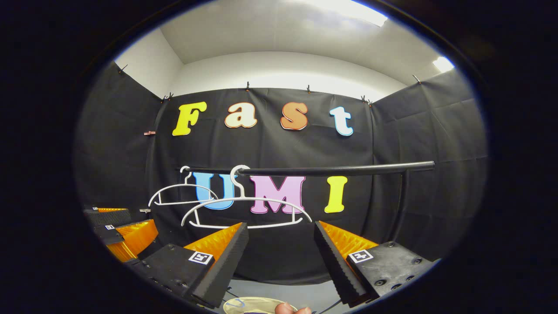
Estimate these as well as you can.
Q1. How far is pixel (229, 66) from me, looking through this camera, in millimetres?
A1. Along the camera's viewing axis, pixel (229, 66) is 1108 mm out.

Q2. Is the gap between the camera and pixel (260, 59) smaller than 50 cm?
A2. no

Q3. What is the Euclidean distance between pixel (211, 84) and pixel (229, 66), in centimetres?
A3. The vector from pixel (211, 84) to pixel (229, 66) has a length of 35.5 cm.

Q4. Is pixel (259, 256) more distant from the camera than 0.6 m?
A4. yes

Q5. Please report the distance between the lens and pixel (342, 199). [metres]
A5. From the viewpoint of this photo, pixel (342, 199) is 0.890 m away.

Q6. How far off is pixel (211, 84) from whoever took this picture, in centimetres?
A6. Measured from the camera, pixel (211, 84) is 104.0 cm away.

